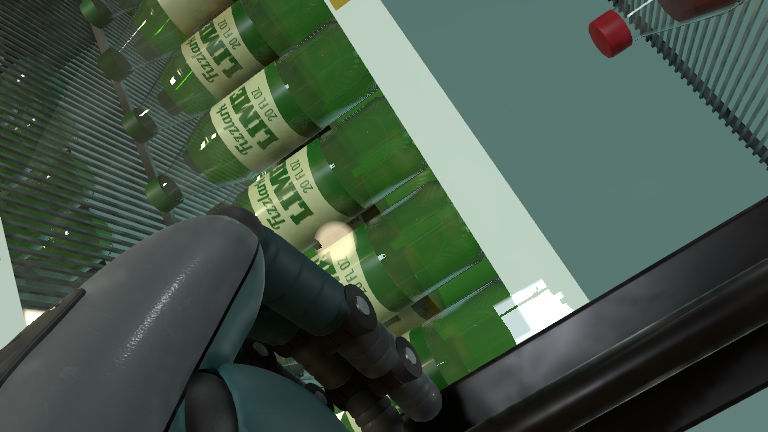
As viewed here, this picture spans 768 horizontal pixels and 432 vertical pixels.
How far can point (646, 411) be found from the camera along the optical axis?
18.9cm

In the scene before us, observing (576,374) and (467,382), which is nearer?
(576,374)

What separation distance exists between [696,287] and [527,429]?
8.1cm

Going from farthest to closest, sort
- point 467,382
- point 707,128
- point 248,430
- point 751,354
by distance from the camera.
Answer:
point 707,128 → point 467,382 → point 751,354 → point 248,430

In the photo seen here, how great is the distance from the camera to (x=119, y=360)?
0.280 feet

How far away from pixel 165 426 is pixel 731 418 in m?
0.847

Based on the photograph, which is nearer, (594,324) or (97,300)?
(97,300)

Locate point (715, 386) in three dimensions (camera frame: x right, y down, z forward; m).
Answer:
(0.107, 0.055, 0.184)

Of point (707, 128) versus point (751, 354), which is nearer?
point (751, 354)

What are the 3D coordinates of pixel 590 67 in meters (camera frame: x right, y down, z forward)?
(0.335, -0.241, 0.924)

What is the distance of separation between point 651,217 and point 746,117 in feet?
0.645

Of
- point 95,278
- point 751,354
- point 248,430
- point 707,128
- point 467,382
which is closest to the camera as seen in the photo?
point 248,430

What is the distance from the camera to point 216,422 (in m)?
0.091

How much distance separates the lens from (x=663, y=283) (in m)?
0.197

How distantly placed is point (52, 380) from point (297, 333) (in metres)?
0.104

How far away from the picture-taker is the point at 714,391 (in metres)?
0.183

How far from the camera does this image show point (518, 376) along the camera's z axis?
0.673 ft

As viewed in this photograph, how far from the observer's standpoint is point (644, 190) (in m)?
0.847

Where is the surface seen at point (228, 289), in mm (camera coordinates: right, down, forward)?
(-31, 15, 113)

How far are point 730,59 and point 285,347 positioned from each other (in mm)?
909

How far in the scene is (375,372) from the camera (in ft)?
0.568

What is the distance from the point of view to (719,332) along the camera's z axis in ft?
0.495

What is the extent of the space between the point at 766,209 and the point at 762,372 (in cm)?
5.4
